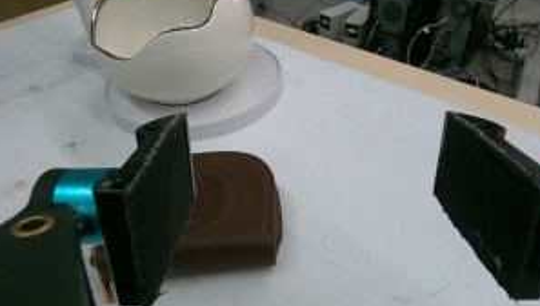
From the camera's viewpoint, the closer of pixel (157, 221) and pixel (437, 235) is pixel (157, 221).
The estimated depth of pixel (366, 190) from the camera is 275 millimeters.
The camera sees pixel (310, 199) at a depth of 271 millimeters.
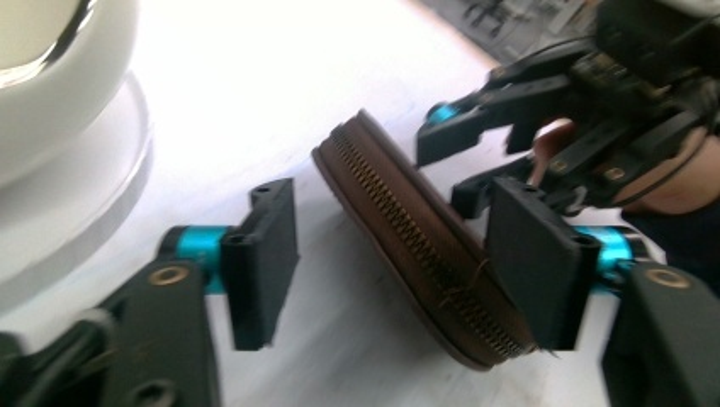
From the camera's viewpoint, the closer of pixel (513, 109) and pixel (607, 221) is pixel (513, 109).
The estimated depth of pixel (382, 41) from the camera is 360 millimeters.
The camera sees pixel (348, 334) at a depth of 145 millimeters.
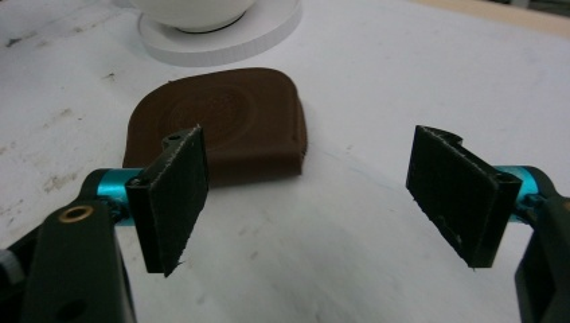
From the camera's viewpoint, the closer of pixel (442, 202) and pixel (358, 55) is pixel (442, 202).
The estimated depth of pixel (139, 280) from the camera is 149 millimeters.
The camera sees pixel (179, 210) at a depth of 85 millimeters.
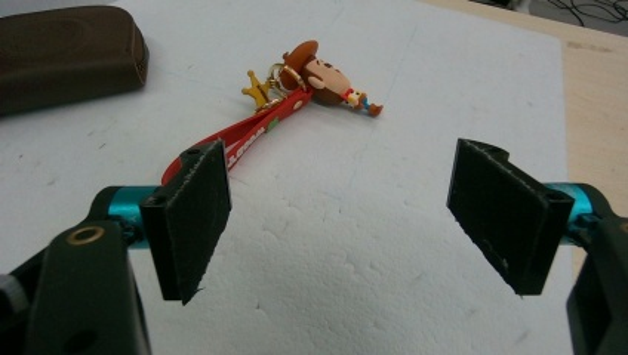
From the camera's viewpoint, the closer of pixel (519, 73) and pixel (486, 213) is pixel (486, 213).
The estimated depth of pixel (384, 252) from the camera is 161 millimeters.
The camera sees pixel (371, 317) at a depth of 142 millimeters.
